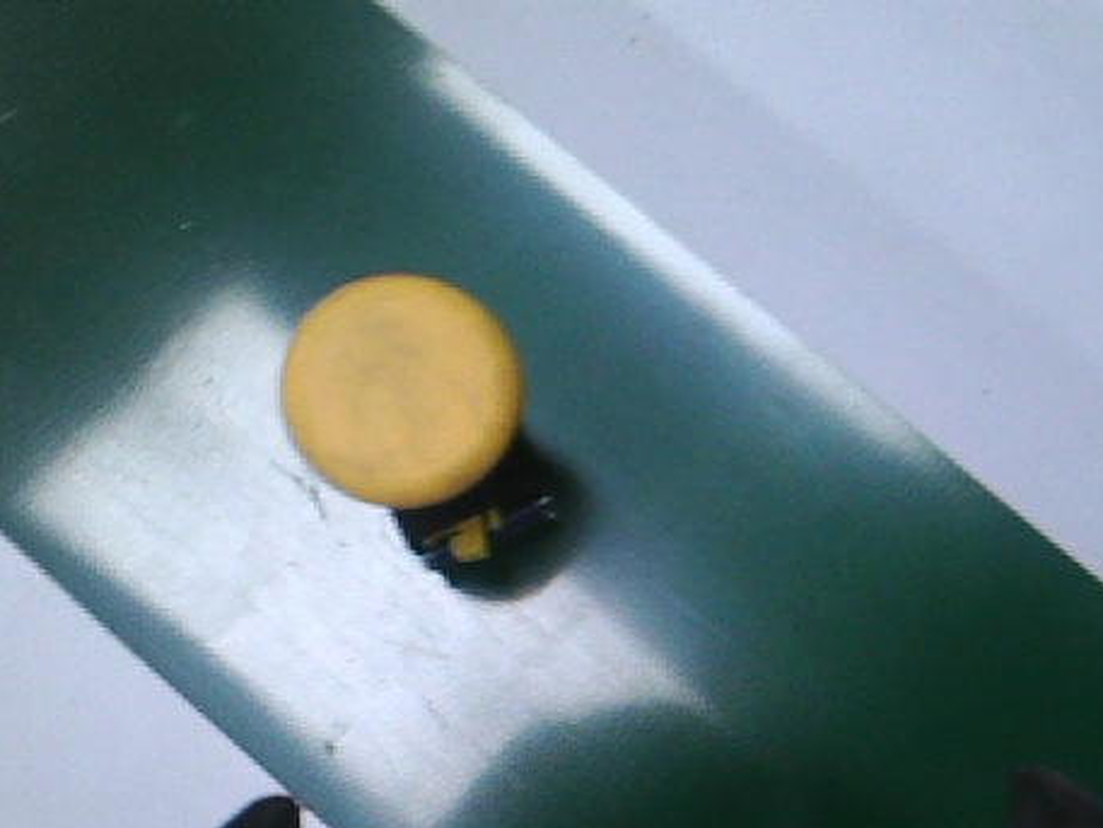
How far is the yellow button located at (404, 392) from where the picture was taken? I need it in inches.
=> 7.3
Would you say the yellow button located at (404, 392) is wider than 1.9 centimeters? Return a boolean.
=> True
